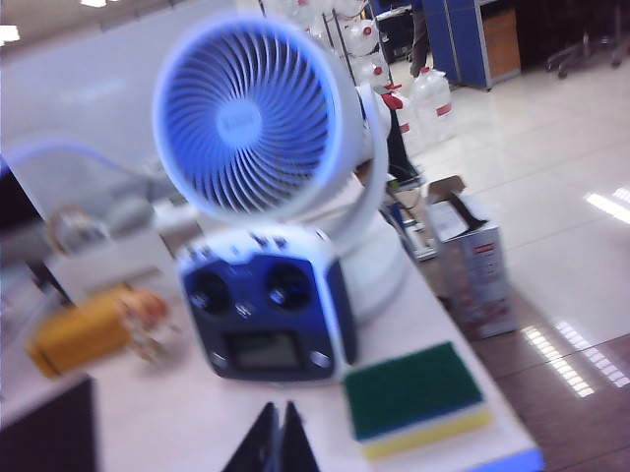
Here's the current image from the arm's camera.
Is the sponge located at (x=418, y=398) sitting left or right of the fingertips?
Right, that's it.
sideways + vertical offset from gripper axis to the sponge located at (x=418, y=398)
Move 8.3 cm to the right and 21.4 cm down.
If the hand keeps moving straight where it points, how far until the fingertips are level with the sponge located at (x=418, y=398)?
About 17.4 cm.
